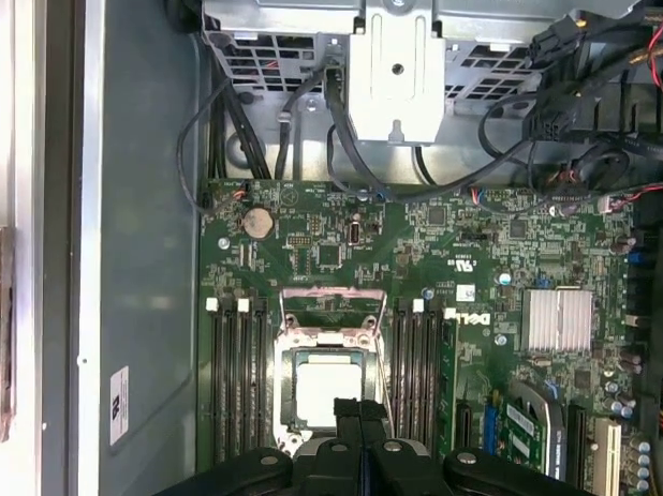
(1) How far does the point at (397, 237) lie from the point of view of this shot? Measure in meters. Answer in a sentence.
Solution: The point at (397, 237) is at a depth of 0.299 m.
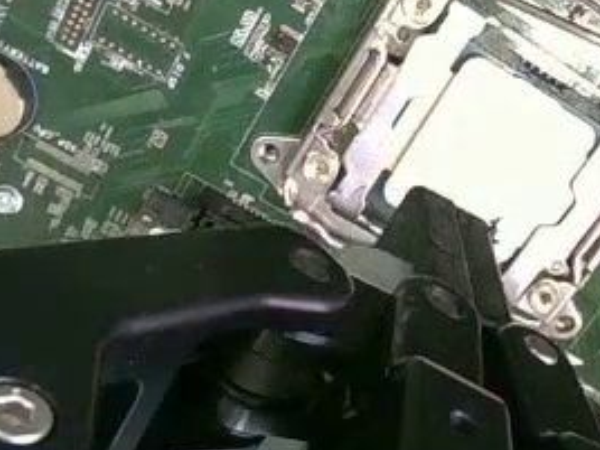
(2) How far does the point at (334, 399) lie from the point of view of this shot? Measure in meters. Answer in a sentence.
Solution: The point at (334, 399) is at a depth of 0.114 m.
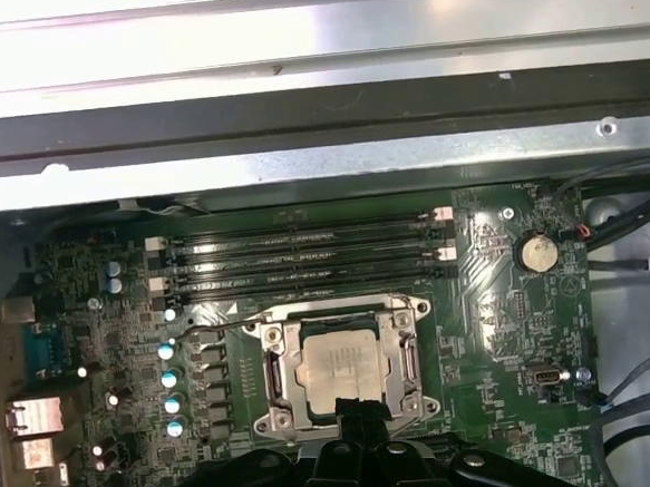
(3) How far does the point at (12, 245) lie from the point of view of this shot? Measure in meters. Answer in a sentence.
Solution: The point at (12, 245) is at a depth of 0.191 m.
